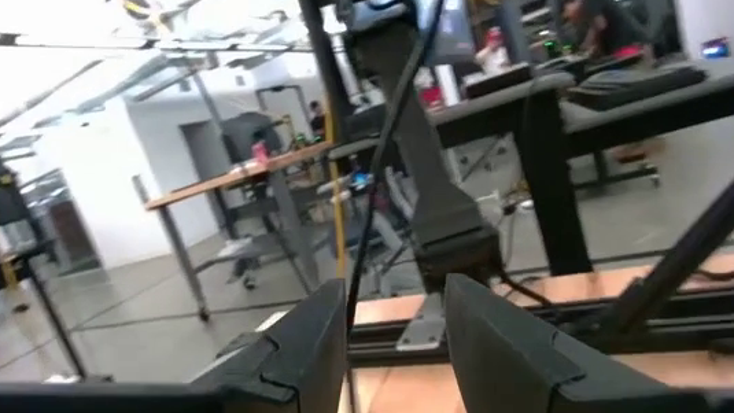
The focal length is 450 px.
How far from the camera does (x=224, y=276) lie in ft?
13.821

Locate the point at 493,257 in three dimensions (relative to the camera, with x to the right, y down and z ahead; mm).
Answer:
(126, 51, 446)

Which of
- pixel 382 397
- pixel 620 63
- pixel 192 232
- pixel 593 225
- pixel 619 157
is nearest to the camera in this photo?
pixel 382 397

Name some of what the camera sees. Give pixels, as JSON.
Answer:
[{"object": "cord", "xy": [373, 181]}]

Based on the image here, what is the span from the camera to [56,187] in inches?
202.27

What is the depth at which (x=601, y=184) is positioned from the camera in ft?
10.654

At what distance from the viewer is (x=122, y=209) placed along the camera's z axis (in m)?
5.400

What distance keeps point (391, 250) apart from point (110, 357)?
2.279 meters

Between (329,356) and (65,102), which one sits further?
(65,102)

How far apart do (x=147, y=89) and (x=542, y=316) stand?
5.816 m

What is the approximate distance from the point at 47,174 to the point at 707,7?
24.429 feet

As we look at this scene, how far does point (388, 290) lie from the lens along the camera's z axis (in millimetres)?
2417

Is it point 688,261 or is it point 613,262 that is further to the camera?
point 613,262

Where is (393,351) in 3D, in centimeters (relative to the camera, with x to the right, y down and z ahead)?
(3.1, 17.2, 52.2)

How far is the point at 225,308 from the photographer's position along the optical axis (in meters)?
3.434

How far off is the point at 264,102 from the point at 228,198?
1763 millimetres

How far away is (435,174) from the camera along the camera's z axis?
463mm

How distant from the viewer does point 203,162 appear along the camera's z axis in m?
5.357
